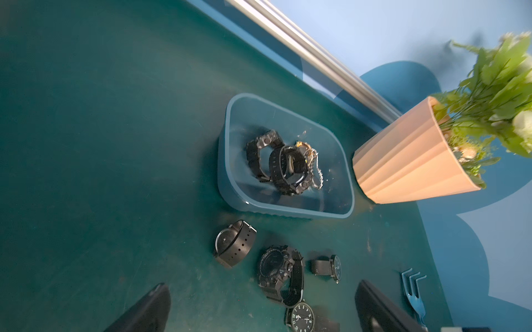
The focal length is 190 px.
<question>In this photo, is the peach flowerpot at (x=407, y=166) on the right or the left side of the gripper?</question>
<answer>right</answer>
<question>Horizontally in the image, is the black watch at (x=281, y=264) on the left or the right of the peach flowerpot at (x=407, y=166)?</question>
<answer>left</answer>
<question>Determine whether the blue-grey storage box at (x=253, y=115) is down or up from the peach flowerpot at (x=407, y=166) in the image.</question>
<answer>up</answer>
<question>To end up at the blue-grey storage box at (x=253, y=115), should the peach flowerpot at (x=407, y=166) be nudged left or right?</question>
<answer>left</answer>
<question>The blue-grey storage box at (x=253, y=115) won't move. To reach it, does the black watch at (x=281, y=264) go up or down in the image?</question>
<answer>up</answer>
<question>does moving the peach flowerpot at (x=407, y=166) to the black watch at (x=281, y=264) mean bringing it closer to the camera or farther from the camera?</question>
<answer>closer</answer>
